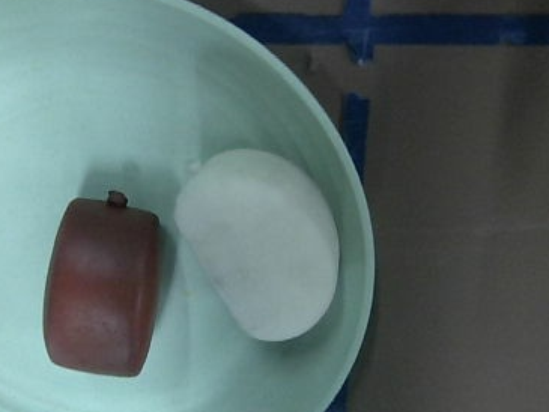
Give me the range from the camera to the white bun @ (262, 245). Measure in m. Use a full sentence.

Along the camera's viewing axis, the white bun @ (262, 245) is 0.220 metres out.

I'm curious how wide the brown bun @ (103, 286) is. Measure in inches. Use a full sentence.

To fit around the brown bun @ (103, 286), the fingers should spread 1.4 inches.

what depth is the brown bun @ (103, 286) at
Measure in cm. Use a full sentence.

From the lens, the brown bun @ (103, 286) is about 22.6 centimetres away.

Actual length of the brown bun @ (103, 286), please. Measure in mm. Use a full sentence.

Taking its longest dimension, the brown bun @ (103, 286) measures about 62 millimetres.

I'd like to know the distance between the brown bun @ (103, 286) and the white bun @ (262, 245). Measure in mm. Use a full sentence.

The direct distance between the brown bun @ (103, 286) and the white bun @ (262, 245) works out to 53 millimetres.

